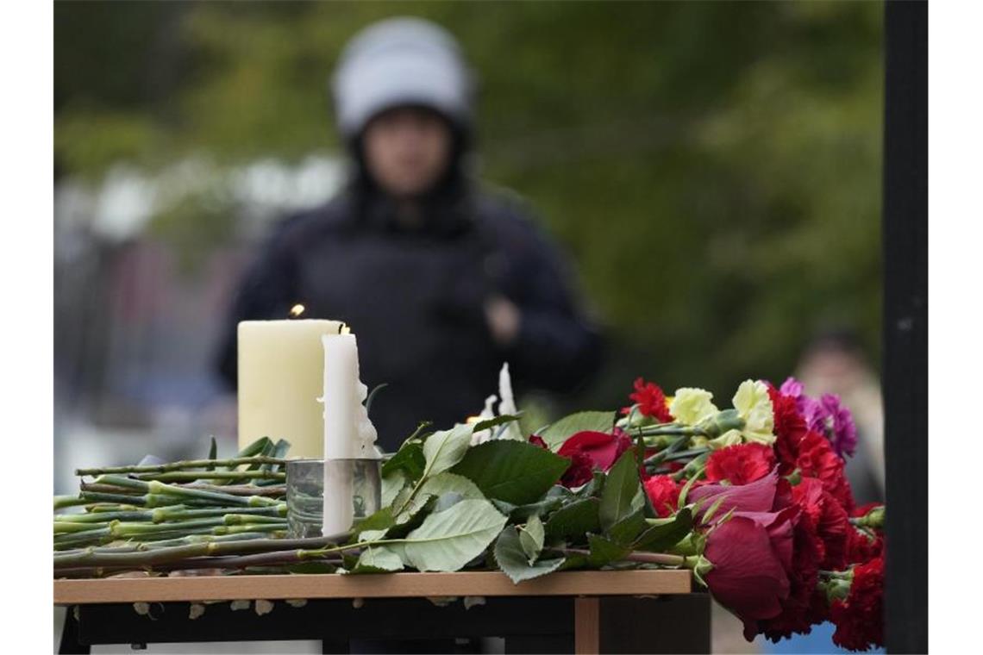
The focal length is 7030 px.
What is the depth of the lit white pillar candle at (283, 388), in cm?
509.5
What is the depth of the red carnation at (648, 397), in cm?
514.1
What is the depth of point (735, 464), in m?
4.94
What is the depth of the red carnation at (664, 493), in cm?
485.3
